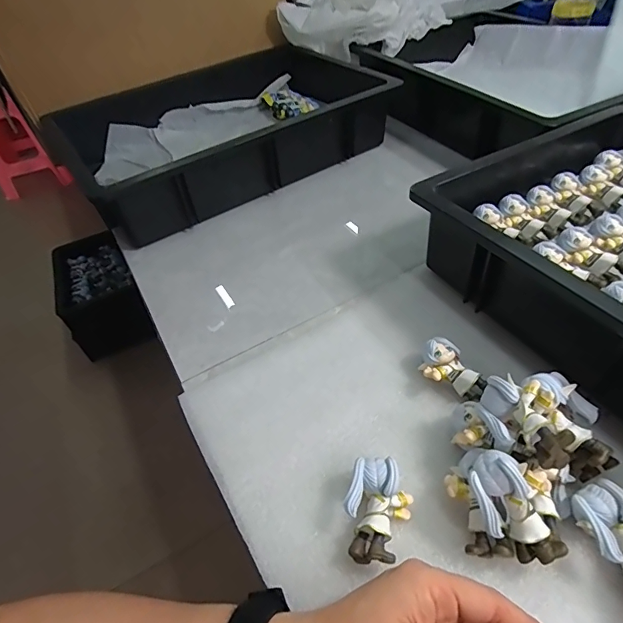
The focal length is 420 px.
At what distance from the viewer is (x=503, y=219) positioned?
41.4 centimetres

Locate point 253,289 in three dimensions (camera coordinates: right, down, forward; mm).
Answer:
(-63, -24, 454)

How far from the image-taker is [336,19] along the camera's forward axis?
0.70m

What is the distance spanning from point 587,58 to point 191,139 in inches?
25.95

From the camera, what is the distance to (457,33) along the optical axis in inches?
31.93

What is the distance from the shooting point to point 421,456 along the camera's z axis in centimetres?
30.9

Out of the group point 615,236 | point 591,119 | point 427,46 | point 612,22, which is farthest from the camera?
point 427,46

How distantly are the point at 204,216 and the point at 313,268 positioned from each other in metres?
0.18

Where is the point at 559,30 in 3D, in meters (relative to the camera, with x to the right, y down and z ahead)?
(0.406, -0.460, 0.689)

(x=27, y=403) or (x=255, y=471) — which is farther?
(x=27, y=403)

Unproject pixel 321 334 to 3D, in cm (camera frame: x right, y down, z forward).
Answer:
(1.0, 2.2, 40.2)

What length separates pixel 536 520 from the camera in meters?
0.24

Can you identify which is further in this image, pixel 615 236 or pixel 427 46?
pixel 427 46

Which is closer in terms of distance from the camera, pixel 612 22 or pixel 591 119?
pixel 591 119

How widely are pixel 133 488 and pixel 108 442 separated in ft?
0.70

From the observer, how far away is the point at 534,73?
73.3 cm

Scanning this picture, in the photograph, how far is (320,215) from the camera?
0.54 meters

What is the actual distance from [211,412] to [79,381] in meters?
1.32

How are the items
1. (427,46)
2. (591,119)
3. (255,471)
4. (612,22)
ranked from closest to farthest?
(255,471), (591,119), (612,22), (427,46)

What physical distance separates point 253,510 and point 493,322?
282 millimetres

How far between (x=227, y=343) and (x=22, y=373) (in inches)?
51.25

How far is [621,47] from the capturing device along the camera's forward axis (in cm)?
60.1

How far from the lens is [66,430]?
148.9 cm
